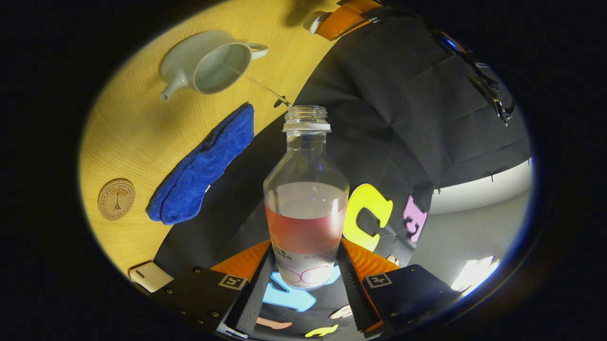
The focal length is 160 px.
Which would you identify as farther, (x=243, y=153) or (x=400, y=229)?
(x=400, y=229)

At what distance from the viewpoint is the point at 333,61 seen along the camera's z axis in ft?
1.745

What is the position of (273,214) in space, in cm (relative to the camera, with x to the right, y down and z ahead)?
(-2.1, 3.0, 9.6)

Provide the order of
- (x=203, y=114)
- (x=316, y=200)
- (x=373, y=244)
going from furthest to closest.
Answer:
(x=373, y=244) → (x=203, y=114) → (x=316, y=200)

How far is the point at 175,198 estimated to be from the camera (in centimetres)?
21.1

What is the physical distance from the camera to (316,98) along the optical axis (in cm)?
56.5

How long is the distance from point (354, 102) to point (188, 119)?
0.635 m

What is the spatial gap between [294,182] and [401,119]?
78.4 cm

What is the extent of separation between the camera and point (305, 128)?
0.297ft

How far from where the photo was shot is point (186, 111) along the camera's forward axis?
0.456 ft

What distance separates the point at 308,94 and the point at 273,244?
639mm

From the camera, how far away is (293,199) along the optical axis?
0.287 feet

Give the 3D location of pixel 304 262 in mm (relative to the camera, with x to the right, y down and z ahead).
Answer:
(0, 78, 100)

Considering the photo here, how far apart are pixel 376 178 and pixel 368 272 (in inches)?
24.82

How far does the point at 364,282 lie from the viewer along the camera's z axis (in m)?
0.061

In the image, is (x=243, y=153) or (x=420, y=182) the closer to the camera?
(x=243, y=153)

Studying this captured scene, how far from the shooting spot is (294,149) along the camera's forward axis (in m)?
0.097
